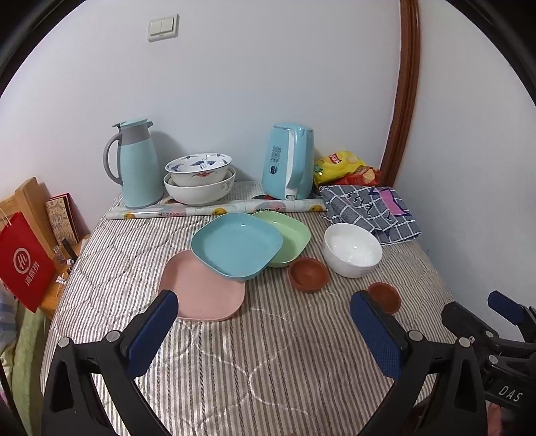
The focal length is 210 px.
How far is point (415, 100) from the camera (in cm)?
46.5
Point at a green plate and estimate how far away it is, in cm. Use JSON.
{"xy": [294, 232], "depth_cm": 44.8}
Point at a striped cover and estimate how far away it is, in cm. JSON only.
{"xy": [291, 364], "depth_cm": 24.7}
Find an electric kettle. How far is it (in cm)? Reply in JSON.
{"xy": [296, 161], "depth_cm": 43.6}
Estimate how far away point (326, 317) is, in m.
0.31
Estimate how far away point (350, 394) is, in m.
0.20
